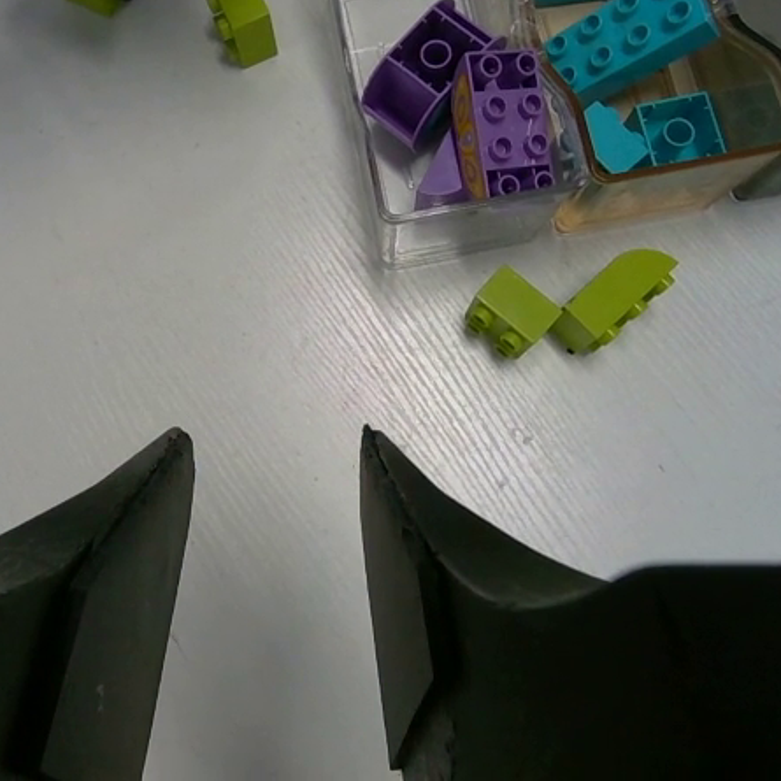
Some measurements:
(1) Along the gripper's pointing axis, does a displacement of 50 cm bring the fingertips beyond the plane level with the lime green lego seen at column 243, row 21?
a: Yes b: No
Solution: a
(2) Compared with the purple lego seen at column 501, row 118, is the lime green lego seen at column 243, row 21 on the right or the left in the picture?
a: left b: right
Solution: a
